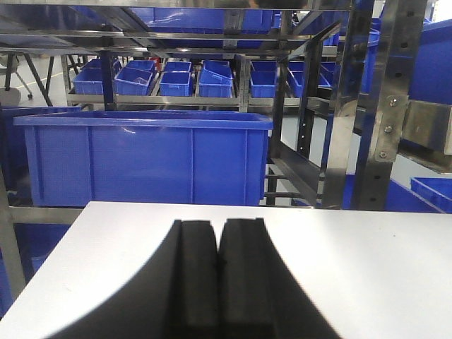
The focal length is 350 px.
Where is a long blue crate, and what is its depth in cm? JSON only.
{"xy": [141, 159], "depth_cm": 63.8}
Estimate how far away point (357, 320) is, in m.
0.36
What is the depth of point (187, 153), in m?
0.63
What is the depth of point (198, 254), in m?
0.10
